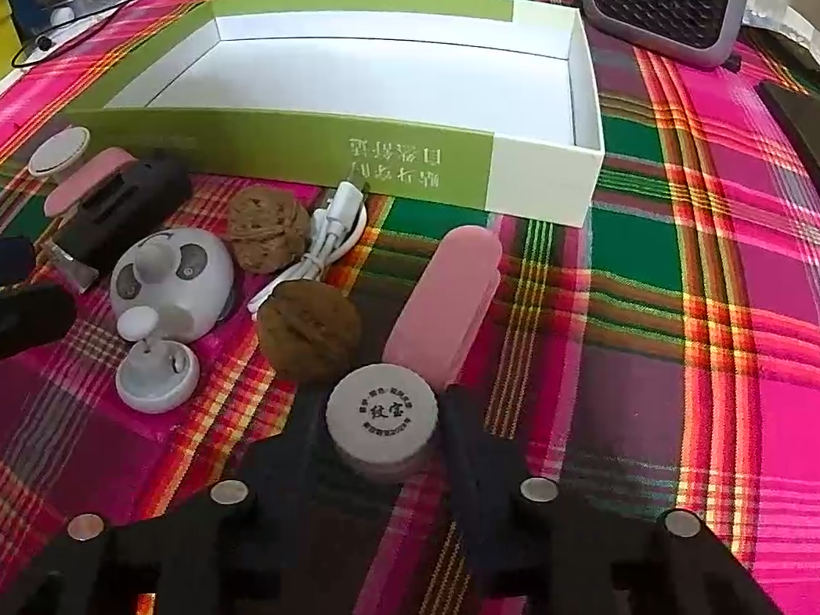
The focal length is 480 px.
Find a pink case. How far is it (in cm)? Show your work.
Pixel: (435, 331)
Endpoints: (416, 287), (482, 320)
Size in the image = √((482 - 416)² + (320 - 287)²) = 74 px
Physical size ≈ 2.0 cm
Distance from the camera = focal length × physical size / size in the image = 480 × 2.0 / 74 = 13.0 cm
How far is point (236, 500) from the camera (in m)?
0.07
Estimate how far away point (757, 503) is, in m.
0.10
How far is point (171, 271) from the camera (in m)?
0.14
